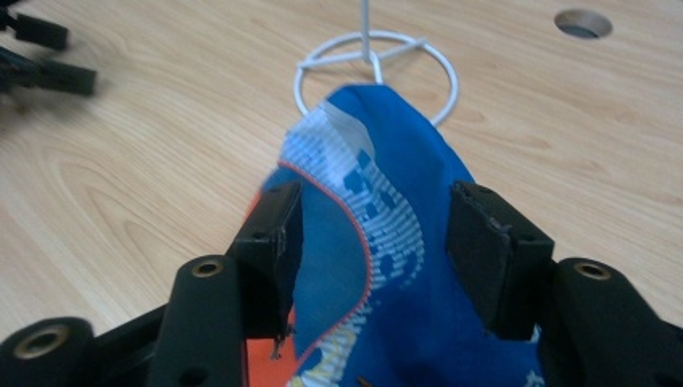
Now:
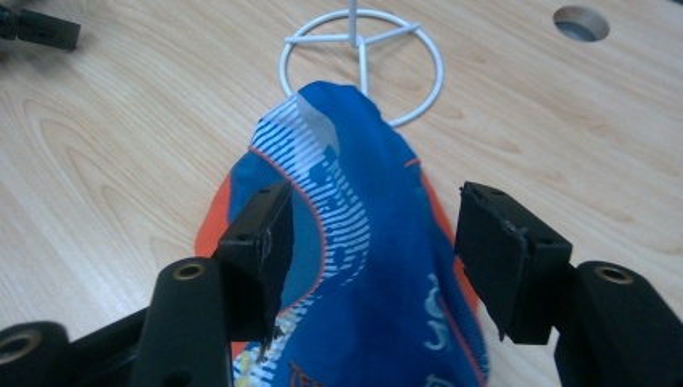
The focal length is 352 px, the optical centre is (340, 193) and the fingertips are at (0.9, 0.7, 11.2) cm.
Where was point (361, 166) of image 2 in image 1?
[400, 165]
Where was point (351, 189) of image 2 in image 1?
[393, 188]
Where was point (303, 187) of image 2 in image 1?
[340, 196]
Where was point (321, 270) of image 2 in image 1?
[368, 281]
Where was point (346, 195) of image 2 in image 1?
[386, 196]
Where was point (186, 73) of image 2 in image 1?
[202, 106]
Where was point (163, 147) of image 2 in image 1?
[185, 178]
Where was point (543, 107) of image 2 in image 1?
[564, 102]
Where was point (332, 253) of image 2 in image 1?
[378, 263]
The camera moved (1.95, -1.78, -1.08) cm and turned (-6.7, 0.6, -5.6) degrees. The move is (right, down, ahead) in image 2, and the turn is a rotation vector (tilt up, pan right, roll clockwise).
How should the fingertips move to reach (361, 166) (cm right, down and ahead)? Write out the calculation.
Same point in image 1: (400, 165)
Lens distortion: small
Without the rotation = (400, 165) rotated by (6.7, -0.6, 5.6) degrees = (402, 129)
Shift in x = 402 − 361 = 41 px
Pixels from centre = 402 − 340 = 62 px
Depth = (focal length × move right − pixels from centre × move ahead) ÷ shift = (352 × 1.95 − 62 × (-1.08)) ÷ 41 = (686.4 − (-66.96)) ÷ 41 = 753.36 ÷ 41 = 18.4 cm
Right of the camera = (x − centre x) × depth ÷ focal length = (361 − 340) × 18.4 ÷ 352 = 1.1 cm
Down from the camera = (y − centre y) × depth ÷ focal length = (166 − 193) × 18.4 ÷ 352 = -1.4 cm
Offset = (right, down, depth) − fingertips = (1.1, -1.4, 18.4) − (0.9, 0.7, 11.2) = (0.2, -2.1, 7.2) cm
Would the fingertips close on that exact spot? no
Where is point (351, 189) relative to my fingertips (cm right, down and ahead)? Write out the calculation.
Same point in image 1: (393, 188)
Lens distortion: small
Without the rotation = (393, 188) rotated by (6.7, -0.6, 5.6) degrees = (392, 152)
Shift in x = 392 − 351 = 41 px
Pixels from centre = 392 − 340 = 52 px
Depth = (focal length × move right − pixels from centre × move ahead) ÷ shift = (352 × 1.95 − 52 × (-1.08)) ÷ 41 = (686.4 − (-56.16)) ÷ 41 = 742.56 ÷ 41 = 18.1 cm
Right of the camera = (x − centre x) × depth ÷ focal length = (351 − 340) × 18.1 ÷ 352 = 0.6 cm
Down from the camera = (y − centre y) × depth ÷ focal length = (189 − 193) × 18.1 ÷ 352 = -0.2 cm
Offset = (right, down, depth) − fingertips = (0.6, -0.2, 18.1) − (0.9, 0.7, 11.2) = (-0.3, -0.9, 6.9) cm
Would the fingertips close on that exact spot? no
